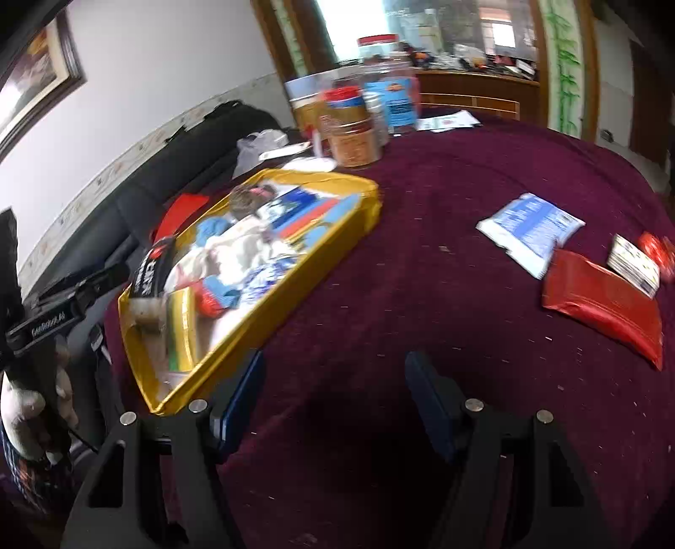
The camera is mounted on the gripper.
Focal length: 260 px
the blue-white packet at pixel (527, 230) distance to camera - 21 centimeters
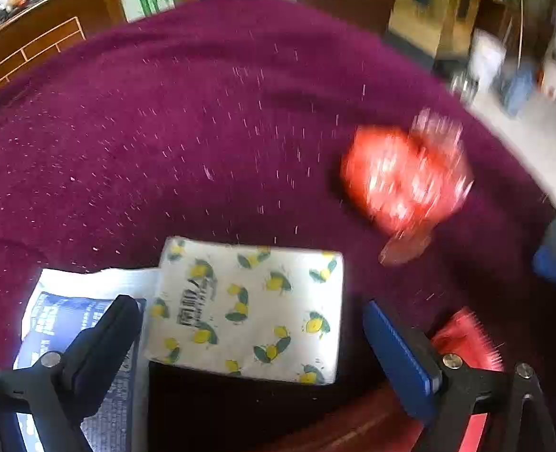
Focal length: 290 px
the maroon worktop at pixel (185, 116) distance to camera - 20 centimeters
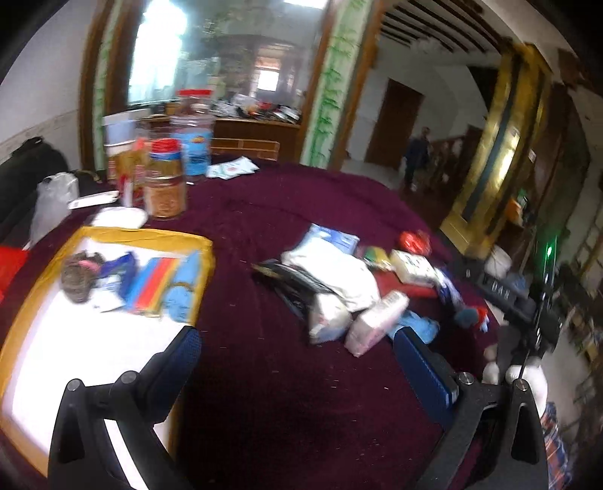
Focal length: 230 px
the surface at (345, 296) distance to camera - 26 centimeters
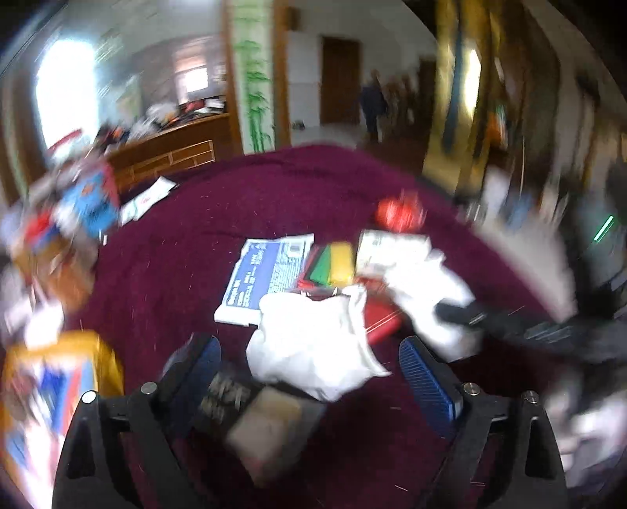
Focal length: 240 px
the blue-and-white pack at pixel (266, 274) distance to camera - 25 centimeters
